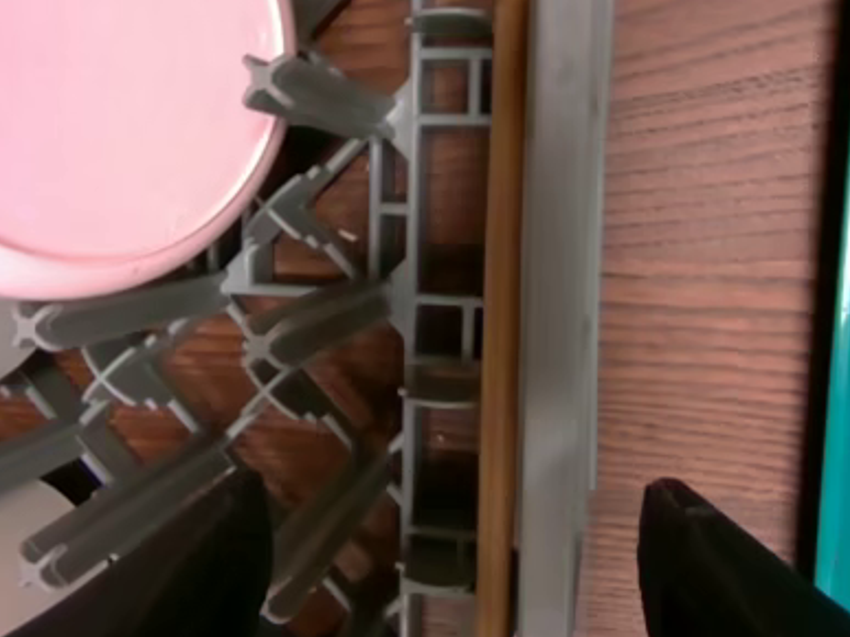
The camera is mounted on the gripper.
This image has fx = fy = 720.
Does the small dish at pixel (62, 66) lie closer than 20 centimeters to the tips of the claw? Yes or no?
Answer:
yes
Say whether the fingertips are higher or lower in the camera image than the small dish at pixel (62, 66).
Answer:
lower
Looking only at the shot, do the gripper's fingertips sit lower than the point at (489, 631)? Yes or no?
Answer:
no
